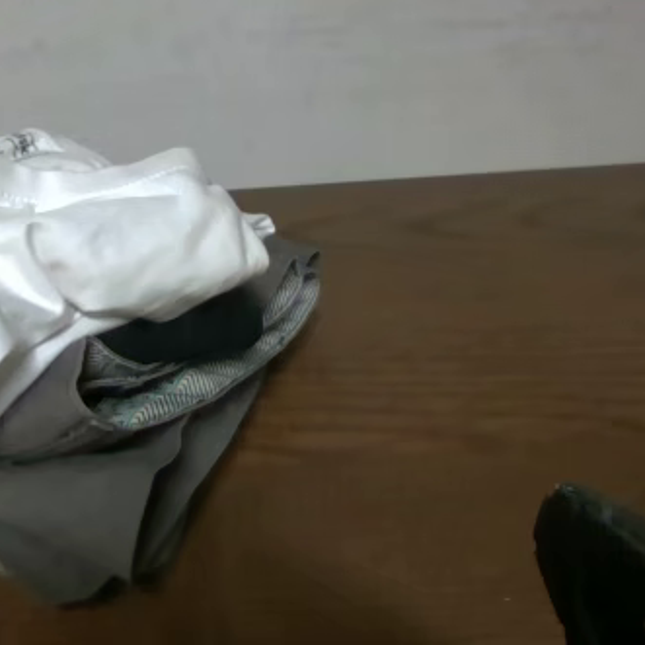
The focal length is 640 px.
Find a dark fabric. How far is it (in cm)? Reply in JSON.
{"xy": [219, 330], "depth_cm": 28.8}
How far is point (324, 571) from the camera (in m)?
0.272
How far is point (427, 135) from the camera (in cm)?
60.5
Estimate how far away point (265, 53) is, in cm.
55.8
